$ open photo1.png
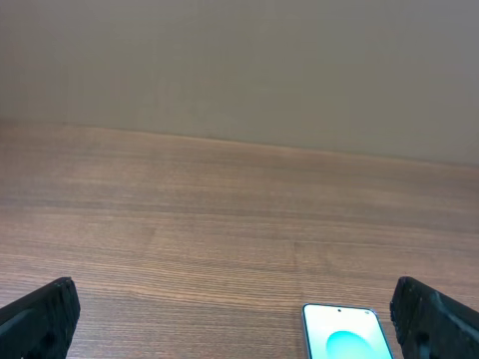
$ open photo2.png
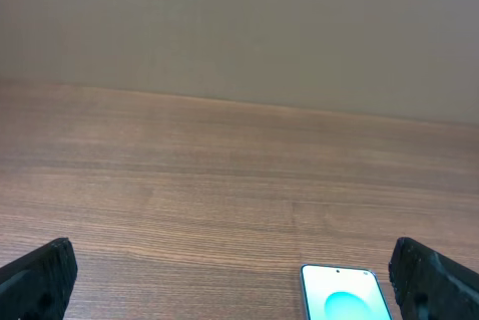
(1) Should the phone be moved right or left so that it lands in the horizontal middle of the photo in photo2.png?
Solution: left
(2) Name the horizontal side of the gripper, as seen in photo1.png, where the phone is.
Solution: right
